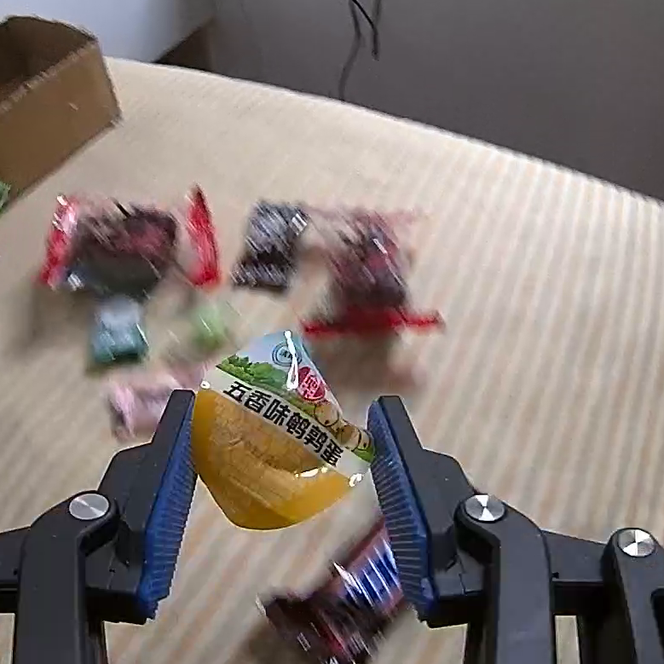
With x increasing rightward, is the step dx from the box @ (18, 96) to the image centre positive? yes
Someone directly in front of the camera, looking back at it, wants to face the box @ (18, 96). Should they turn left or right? right
